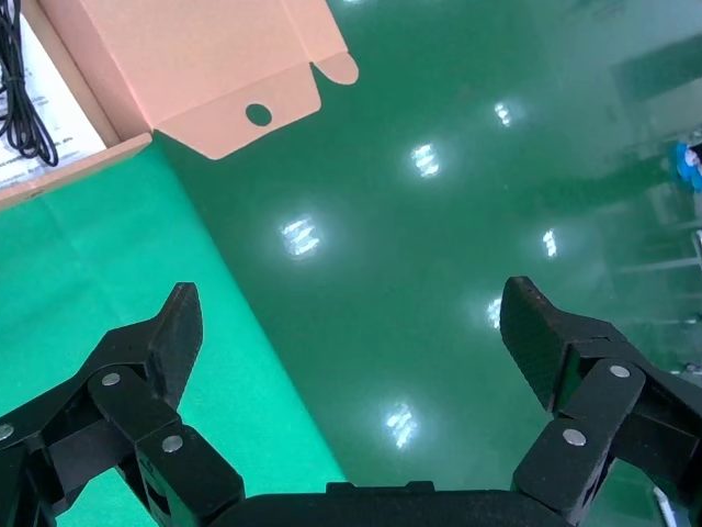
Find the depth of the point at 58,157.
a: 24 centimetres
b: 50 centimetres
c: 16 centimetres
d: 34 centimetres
d: 34 centimetres
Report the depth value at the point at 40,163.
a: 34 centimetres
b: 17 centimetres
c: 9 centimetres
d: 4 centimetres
a: 34 centimetres
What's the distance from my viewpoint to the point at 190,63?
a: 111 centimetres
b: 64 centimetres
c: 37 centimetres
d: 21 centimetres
c: 37 centimetres
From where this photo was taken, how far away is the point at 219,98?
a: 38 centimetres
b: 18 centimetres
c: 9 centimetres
a: 38 centimetres
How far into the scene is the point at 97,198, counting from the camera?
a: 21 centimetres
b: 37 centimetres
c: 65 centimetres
b: 37 centimetres
